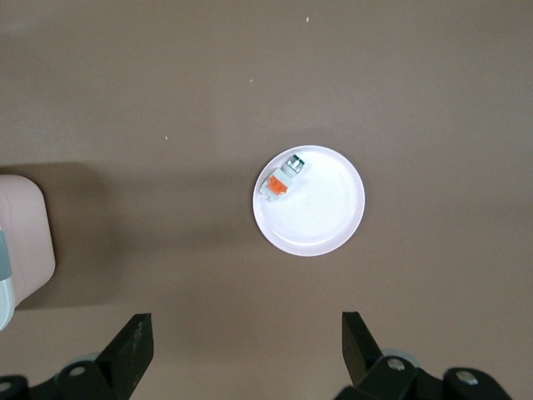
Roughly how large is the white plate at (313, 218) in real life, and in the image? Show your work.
Actual size: about 18.5 cm
Opposite edges: (253, 206), (364, 194)
Size in pixels = sqrt((364 - 253)^2 + (206 - 194)^2) = 112 px
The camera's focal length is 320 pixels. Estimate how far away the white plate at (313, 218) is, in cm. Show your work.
Depth = focal length * actual size / size in pixels = 320 * 18.5 / 112 = 52.9 cm
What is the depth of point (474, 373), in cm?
9.5
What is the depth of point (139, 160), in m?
0.540
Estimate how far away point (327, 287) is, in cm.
57.4
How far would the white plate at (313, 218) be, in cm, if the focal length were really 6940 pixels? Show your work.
Depth = focal length * actual size / size in pixels = 6940 * 18.5 / 112 = 1146.3 cm
